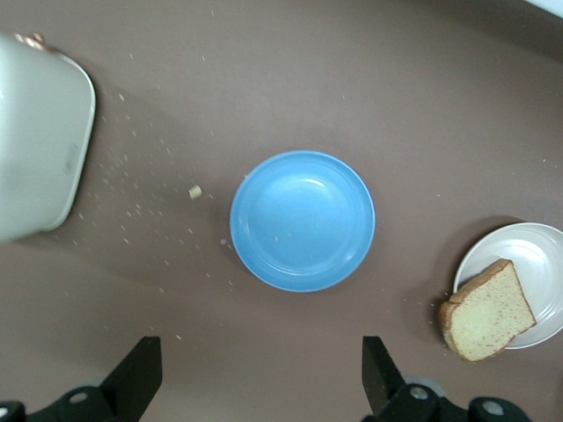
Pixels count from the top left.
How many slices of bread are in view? One slice
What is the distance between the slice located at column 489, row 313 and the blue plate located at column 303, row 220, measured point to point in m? 0.297 m.
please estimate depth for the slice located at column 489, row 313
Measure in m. 0.481 m.
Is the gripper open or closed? The gripper is open.
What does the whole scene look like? A brown-grey surface scattered with crumbs is seen from above, with a blue plate in the middle. On the right, a slice of bread rests partly on a white plate, and a pale rounded appliance or container sits at the left edge. Two black gripper fingers reach in from the bottom.
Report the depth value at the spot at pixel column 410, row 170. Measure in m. 0.481 m.
